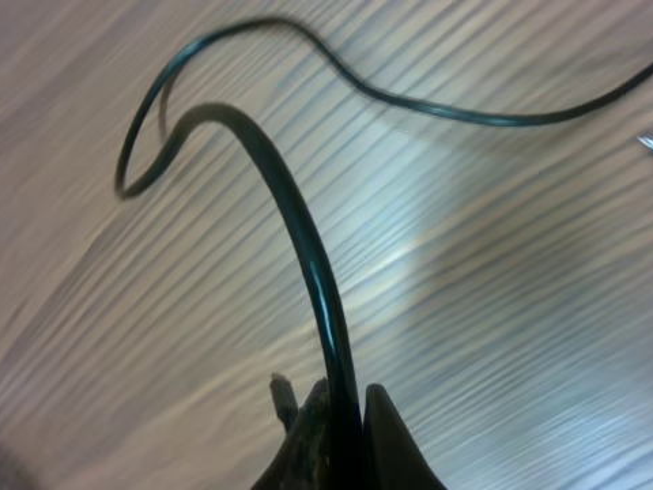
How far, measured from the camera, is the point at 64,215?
0.30 metres

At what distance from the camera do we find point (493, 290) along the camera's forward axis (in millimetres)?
234

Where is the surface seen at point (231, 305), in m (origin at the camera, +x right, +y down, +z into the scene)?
(-0.057, 0.037, 0.275)

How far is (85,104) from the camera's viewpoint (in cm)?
28.1

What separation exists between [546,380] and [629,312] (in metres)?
0.06

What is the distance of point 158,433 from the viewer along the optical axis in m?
0.30

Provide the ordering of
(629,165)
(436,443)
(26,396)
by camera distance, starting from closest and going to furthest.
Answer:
(629,165) < (436,443) < (26,396)

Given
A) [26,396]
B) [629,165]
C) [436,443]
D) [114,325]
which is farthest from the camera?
[26,396]

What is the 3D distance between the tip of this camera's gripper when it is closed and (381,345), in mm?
163

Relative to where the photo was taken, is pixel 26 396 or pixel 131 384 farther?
pixel 26 396

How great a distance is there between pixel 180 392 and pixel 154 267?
8.3 cm

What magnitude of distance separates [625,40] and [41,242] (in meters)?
0.36

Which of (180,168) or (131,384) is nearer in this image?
(180,168)

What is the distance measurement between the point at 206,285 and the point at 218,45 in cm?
14.0

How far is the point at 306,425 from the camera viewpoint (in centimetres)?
7.2

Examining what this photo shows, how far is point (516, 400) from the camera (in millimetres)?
239

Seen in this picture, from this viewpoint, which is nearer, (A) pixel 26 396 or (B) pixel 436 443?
(B) pixel 436 443

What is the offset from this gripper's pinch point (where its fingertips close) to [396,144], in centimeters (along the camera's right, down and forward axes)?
(3.1, -8.8, 14.1)

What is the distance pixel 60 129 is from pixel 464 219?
0.25 m

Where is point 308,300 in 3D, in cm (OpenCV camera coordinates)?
(-1.0, 3.2, 26.2)

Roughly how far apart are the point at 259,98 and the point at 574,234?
0.611ft

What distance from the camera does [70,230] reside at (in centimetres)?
29.7

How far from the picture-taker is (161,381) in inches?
11.67

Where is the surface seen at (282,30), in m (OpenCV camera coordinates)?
(-0.024, -0.117, 0.243)

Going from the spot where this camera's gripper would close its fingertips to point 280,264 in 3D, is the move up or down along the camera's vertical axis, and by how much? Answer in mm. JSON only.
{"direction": "up", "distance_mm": 23}

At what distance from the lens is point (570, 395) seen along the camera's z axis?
9.08 inches

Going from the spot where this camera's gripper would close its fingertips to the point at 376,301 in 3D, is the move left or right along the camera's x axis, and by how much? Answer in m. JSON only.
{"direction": "right", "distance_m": 0.021}
